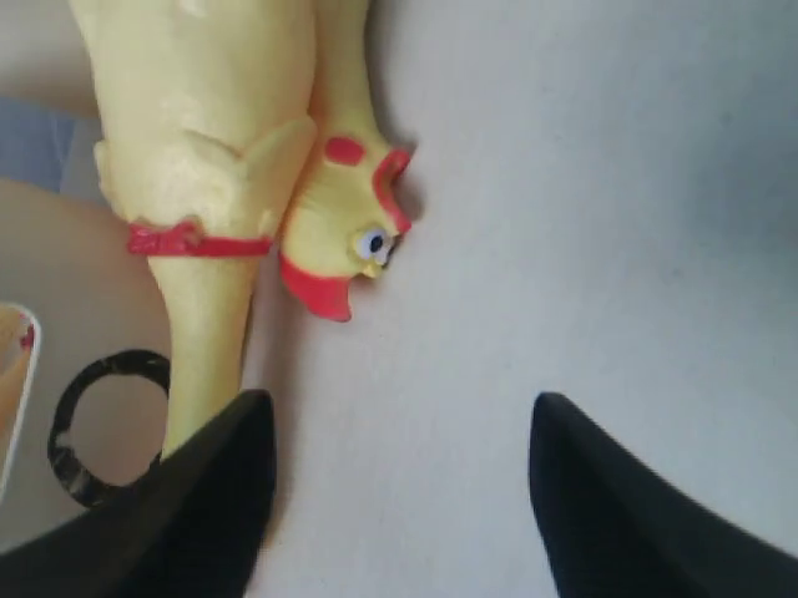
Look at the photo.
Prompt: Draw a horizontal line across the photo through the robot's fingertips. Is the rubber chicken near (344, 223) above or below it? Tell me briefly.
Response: The rubber chicken near (344, 223) appears above the robot's fingertips in the photo.

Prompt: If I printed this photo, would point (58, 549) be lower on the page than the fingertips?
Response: Yes.

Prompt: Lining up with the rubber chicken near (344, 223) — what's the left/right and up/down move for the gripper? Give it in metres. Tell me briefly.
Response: The move is 0.022 meters left and 0.007 meters up.

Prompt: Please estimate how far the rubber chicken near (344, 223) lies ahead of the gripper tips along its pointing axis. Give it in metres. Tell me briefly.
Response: About 0.123 meters.

